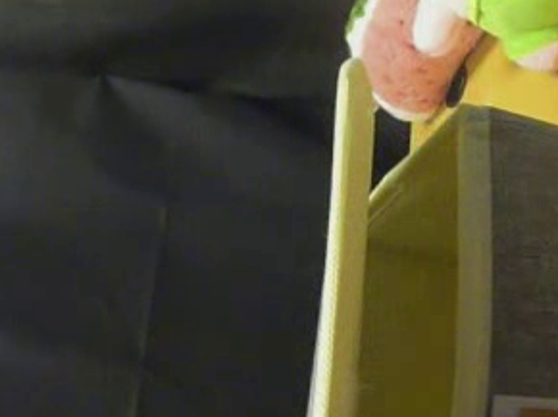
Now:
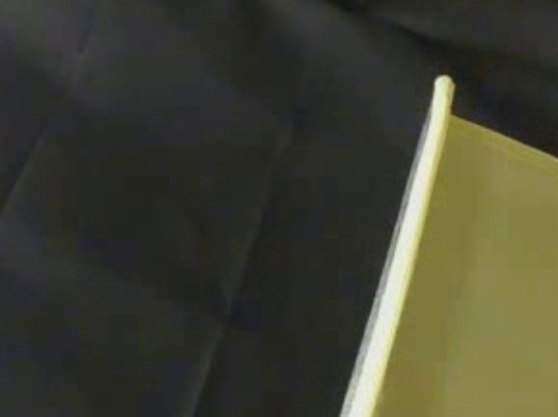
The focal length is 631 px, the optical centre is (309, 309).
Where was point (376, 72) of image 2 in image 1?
[225, 138]
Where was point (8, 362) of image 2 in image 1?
out of view
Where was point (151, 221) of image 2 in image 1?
[66, 301]
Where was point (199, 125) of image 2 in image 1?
[88, 216]
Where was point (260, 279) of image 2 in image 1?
[162, 331]
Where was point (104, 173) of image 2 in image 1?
[23, 269]
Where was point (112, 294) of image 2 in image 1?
[49, 364]
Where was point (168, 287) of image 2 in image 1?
[91, 350]
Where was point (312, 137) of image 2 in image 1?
[180, 206]
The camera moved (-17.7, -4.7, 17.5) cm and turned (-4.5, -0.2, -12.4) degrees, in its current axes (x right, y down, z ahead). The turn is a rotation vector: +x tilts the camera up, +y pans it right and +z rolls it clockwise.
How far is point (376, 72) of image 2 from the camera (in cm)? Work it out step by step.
Match in image 1: (225, 138)
Lens distortion: too large to triangulate
Depth by eye ≈ 93.1 cm
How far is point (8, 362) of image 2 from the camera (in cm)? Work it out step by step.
Match in image 1: out of view, so can't triangulate
Depth by eye ≈ 82.5 cm
